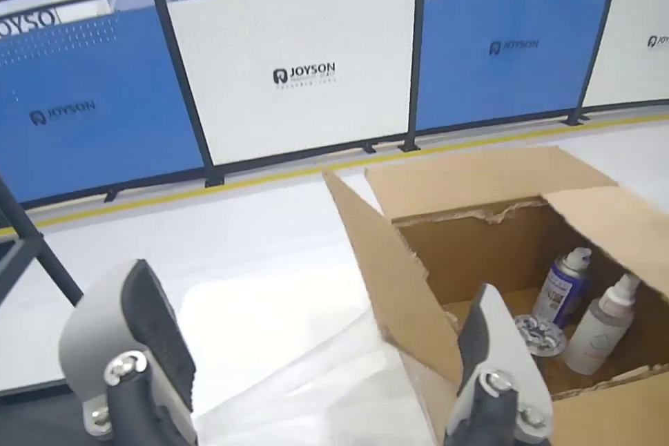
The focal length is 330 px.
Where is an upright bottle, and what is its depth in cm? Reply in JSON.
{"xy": [603, 333], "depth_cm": 32.2}
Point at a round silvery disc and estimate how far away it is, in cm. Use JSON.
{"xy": [540, 333], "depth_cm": 35.3}
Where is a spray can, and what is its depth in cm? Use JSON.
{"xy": [562, 293], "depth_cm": 37.9}
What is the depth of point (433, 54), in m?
2.187
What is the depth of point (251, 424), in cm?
37.9
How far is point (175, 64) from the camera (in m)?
1.957
